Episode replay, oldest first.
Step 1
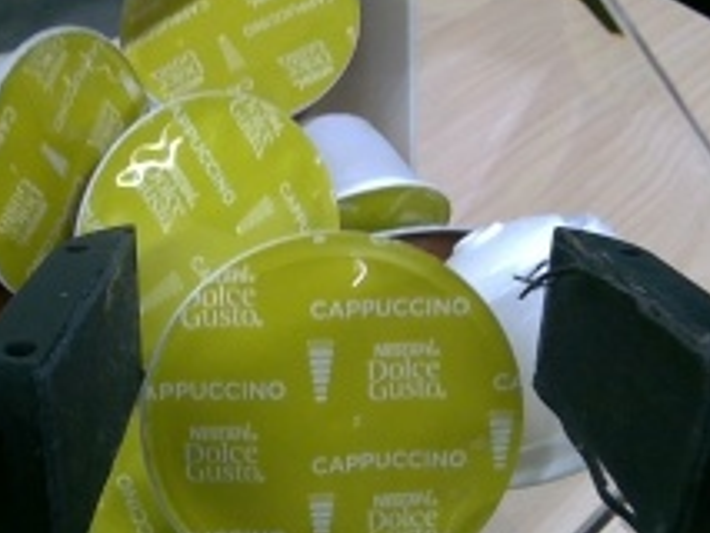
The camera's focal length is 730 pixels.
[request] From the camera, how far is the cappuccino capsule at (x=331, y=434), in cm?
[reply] 8.8 cm
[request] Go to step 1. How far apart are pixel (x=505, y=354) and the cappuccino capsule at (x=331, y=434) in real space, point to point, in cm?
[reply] 2.3 cm
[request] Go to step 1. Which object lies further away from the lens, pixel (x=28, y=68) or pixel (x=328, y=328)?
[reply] Pixel (x=28, y=68)
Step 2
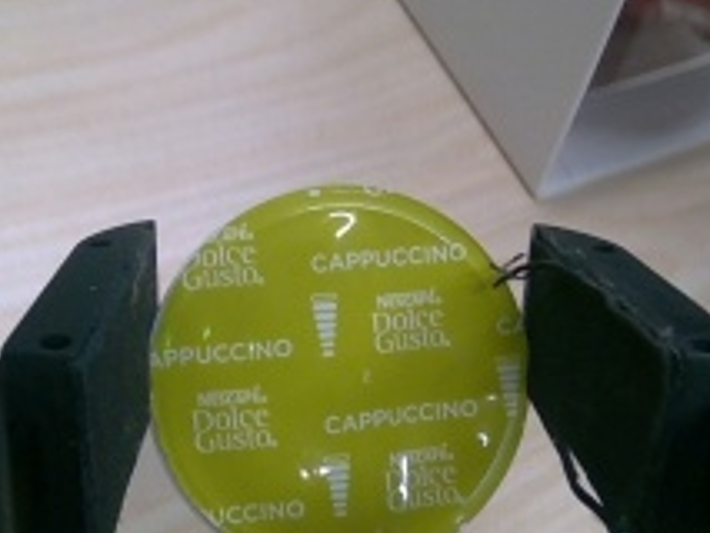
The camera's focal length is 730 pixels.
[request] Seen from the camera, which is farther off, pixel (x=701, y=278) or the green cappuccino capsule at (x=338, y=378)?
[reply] Pixel (x=701, y=278)
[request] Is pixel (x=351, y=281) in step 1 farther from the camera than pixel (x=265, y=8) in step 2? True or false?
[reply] False
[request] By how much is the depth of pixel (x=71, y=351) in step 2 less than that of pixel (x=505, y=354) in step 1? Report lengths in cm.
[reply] 2.1 cm
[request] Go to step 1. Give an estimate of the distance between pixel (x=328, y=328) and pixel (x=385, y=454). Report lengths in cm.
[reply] 1.7 cm
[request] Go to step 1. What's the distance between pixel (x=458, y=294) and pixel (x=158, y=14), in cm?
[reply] 10.5 cm
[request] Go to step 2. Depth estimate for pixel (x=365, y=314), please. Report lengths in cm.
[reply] 9.6 cm
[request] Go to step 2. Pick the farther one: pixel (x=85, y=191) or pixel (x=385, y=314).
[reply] Pixel (x=85, y=191)
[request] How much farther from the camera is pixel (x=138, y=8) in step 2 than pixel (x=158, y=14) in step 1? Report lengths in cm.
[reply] 8.0 cm
